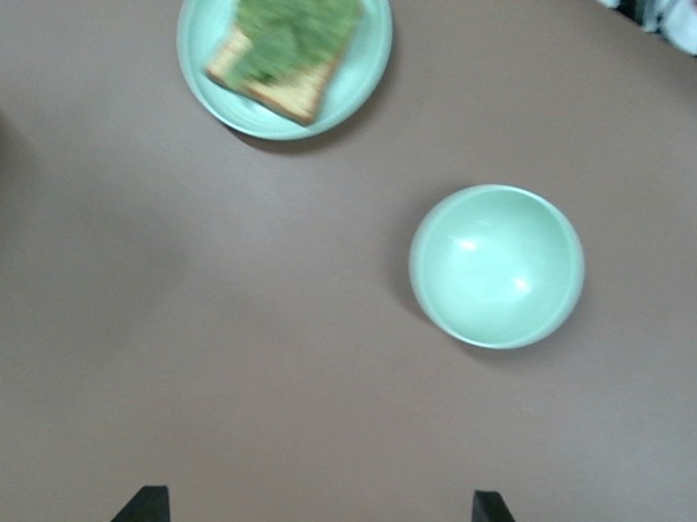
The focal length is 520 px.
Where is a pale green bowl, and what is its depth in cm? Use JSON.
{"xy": [496, 261], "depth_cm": 46.7}
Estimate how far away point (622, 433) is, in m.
0.461
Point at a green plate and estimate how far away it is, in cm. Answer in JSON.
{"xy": [257, 125], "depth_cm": 49.4}
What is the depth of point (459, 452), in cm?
47.5
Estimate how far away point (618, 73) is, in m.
0.468
